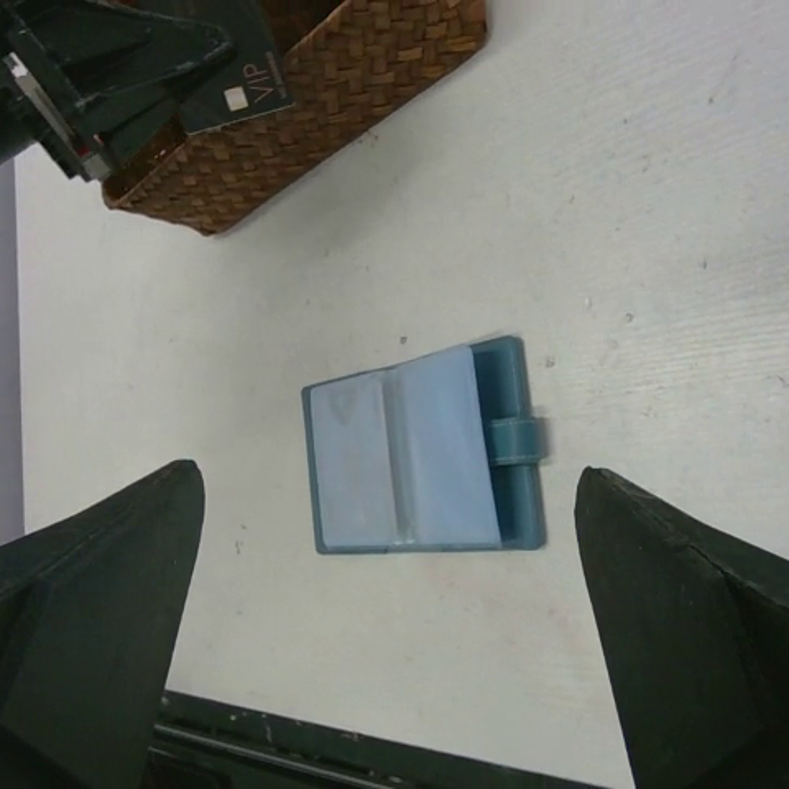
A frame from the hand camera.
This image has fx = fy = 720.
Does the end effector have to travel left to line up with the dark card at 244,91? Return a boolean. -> True
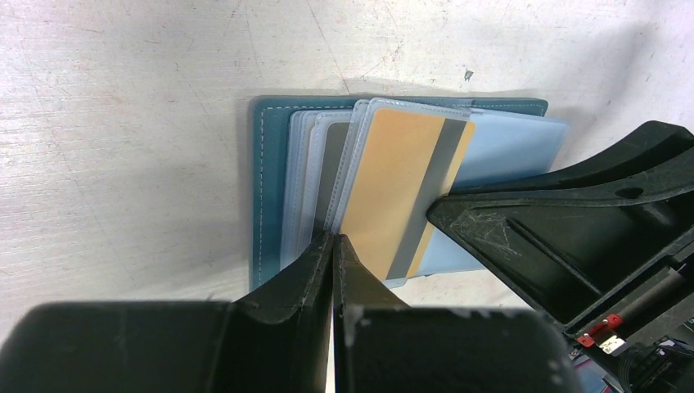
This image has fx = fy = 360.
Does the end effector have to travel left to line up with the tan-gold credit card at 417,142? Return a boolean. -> False
